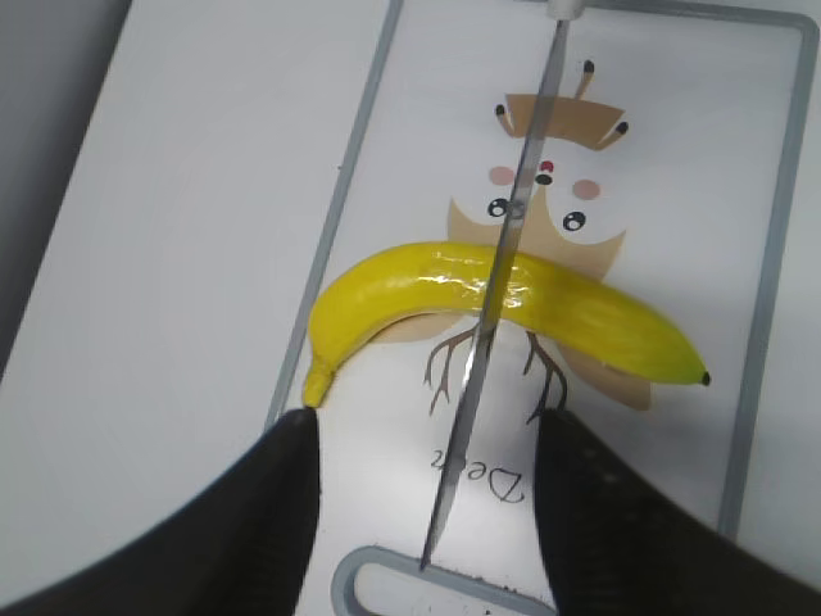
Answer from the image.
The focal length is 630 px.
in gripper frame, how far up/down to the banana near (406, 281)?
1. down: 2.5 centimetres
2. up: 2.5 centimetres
1
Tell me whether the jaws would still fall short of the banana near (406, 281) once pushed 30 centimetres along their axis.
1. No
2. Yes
1
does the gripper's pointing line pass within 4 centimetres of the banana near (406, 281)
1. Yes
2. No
1
